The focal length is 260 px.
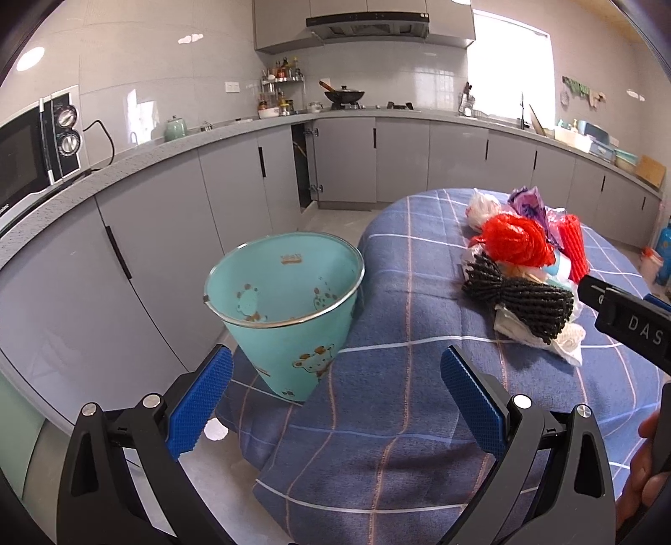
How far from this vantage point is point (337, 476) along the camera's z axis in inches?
7.06

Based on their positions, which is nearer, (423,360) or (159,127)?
(423,360)

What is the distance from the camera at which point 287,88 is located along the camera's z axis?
1945 millimetres

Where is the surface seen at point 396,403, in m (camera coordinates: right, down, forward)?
(0.056, 0.117, 0.213)

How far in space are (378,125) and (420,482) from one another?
1.872 metres

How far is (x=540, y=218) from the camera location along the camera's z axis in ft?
0.779

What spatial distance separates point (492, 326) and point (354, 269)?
210 mm

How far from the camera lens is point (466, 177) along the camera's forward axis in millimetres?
1622

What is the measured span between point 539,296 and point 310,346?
0.819 feet

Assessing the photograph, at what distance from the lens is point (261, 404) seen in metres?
0.414

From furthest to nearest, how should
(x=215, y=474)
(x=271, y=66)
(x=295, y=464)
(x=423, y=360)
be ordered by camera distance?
(x=271, y=66), (x=215, y=474), (x=295, y=464), (x=423, y=360)

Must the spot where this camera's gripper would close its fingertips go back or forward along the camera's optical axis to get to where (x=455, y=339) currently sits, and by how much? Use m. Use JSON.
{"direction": "forward", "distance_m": 0.075}

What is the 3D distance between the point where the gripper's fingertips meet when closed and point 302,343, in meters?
0.173

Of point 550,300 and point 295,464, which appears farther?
point 295,464

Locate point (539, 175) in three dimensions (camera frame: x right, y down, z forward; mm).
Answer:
(1557, -763, 1411)

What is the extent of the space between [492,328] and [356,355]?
14.0 cm

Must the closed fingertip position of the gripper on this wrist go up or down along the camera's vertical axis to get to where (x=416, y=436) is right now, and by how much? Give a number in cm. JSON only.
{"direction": "down", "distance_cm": 9.6}

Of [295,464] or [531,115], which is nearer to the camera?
[295,464]

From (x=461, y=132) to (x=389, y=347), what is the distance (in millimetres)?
1791

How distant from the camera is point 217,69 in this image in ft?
3.973

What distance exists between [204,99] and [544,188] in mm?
2525

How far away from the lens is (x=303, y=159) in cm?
186.9

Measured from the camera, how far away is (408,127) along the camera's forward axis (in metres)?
1.522

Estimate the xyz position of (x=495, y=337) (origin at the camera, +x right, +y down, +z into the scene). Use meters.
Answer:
(0.146, 0.057, 0.200)

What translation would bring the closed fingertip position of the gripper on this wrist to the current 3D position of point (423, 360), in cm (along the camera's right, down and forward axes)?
(7.9, 4.1, 8.3)

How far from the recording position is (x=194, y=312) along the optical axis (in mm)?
771

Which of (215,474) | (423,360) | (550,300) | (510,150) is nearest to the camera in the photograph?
(550,300)
